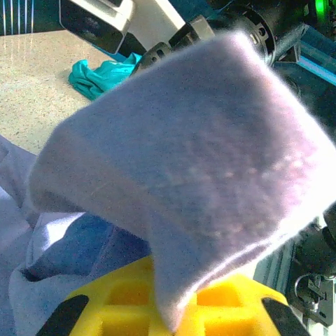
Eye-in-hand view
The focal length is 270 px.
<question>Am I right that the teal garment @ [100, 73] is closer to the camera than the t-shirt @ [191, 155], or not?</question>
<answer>no</answer>
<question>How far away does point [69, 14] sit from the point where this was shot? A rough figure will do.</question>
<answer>17 centimetres</answer>
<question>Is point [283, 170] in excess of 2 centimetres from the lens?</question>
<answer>yes</answer>
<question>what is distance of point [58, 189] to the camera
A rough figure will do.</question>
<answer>7 centimetres</answer>
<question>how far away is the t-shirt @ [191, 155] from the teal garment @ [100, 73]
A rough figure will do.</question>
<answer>56 centimetres</answer>
